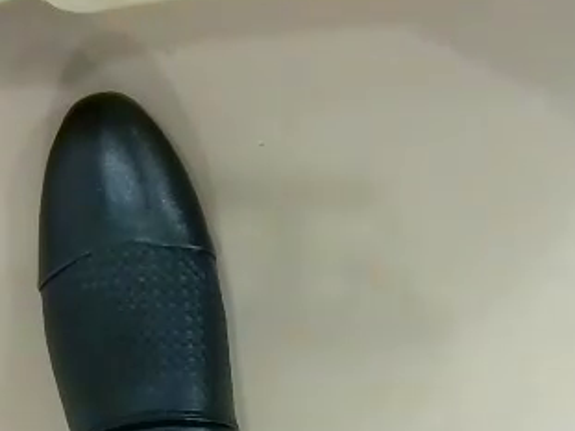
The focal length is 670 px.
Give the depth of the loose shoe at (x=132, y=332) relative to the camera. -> approximately 26.8 centimetres
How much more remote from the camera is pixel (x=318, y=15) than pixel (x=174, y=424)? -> approximately 4.9 centimetres
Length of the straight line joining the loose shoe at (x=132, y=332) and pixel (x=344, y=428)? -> approximately 14.8 centimetres
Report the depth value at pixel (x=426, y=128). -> approximately 32.4 centimetres
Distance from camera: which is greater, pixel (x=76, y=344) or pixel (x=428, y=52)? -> pixel (x=428, y=52)
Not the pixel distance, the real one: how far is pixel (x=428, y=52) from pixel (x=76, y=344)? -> approximately 21.2 centimetres
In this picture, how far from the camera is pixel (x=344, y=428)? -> approximately 35.6 centimetres
